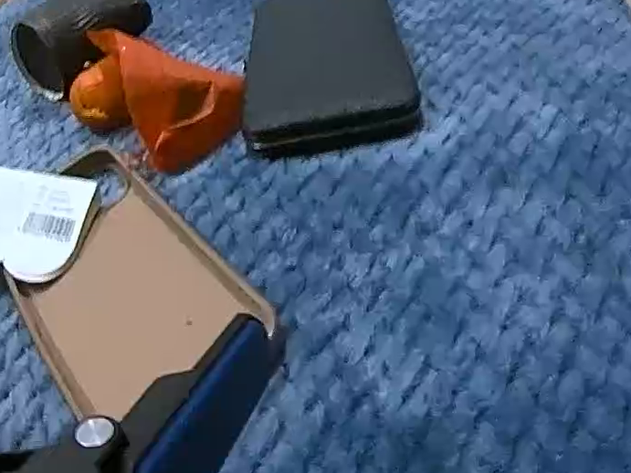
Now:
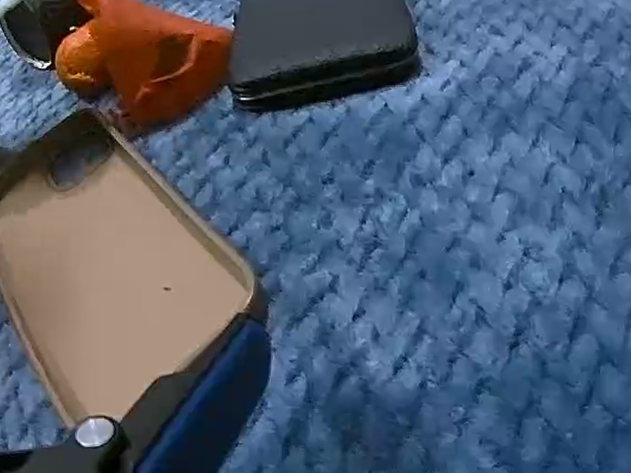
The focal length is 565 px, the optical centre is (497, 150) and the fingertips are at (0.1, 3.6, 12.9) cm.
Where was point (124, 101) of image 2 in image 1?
[145, 145]
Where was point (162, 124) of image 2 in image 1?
[179, 166]
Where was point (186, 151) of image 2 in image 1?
[203, 193]
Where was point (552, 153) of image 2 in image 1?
[544, 207]
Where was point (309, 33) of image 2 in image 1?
[318, 86]
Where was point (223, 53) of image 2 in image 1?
[235, 101]
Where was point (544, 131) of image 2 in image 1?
[537, 187]
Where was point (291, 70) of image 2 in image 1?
[303, 122]
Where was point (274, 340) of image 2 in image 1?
[291, 371]
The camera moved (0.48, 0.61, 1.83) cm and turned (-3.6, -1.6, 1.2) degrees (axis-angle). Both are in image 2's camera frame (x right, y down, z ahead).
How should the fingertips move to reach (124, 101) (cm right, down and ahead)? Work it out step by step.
In image 1: (145, 145)
Lens distortion: too large to triangulate
Depth by eye: about 19.0 cm
Right of the camera: about -15.0 cm
Down from the camera: about -2.0 cm
Offset = (right, down, depth) - fingertips = (-15.0, -2.0, 19.0) - (0.1, 3.6, 12.9) = (-15.1, -5.6, 6.1) cm
If I closed now, would that point be between the fingertips? no
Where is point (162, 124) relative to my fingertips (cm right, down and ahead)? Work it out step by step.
In image 1: (179, 166)
Lens distortion: too large to triangulate
Depth by eye: about 20.0 cm
Right of the camera: about -13.6 cm
Down from the camera: about -1.1 cm
Offset = (right, down, depth) - fingertips = (-13.6, -1.1, 20.0) - (0.1, 3.6, 12.9) = (-13.7, -4.7, 7.1) cm
If I closed now, would that point be between the fingertips? no
